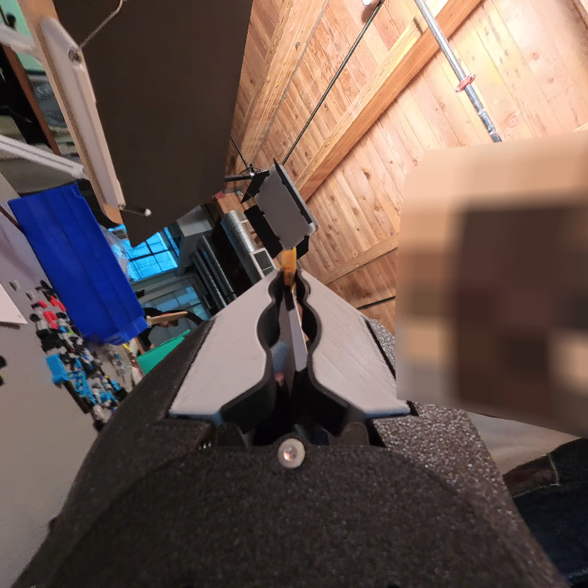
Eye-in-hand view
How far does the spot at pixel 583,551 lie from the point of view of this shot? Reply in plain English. The spot at pixel 583,551 sits about 16.7 cm away.
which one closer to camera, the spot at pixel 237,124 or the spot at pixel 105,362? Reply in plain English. The nearer one is the spot at pixel 105,362.
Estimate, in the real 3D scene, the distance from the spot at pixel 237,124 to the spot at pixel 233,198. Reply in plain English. Estimated: 122.0 cm.
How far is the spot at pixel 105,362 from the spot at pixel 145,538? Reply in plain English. Looks like 61.5 cm.
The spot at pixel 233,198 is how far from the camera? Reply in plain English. The camera is 486.5 cm from the spot at pixel 233,198.
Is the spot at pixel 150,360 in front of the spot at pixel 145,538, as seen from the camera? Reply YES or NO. NO
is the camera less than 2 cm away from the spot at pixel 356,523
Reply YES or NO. NO
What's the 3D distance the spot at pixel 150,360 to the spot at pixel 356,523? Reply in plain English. roughly 150.7 cm
